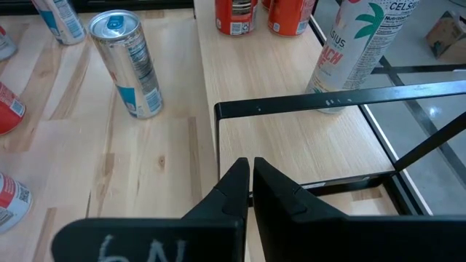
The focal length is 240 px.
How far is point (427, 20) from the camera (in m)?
2.059
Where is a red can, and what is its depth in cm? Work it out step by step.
Pixel: (290, 12)
Edge pixels: (269, 18), (309, 18)
Size in pixels = 309 - 269 = 40 px
Physical size ≈ 6.1 cm
Depth = focal length × physical size / size in pixels = 240 × 6.1 / 40 = 36.6 cm
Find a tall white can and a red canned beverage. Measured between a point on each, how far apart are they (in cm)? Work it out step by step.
Tall white can: at (371, 19), depth ≈ 19.5 cm
Red canned beverage: at (235, 11), depth ≈ 35.0 cm
Offset in the image plane ≈ 13.9 cm
Depth offset = 35.0 - 19.5 = 15.5 cm
Distance = √(offset in the image plane² + depth offset²) = √(13.9² + 15.5²) = 20.8 cm
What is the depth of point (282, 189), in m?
0.073
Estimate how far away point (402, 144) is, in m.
1.330
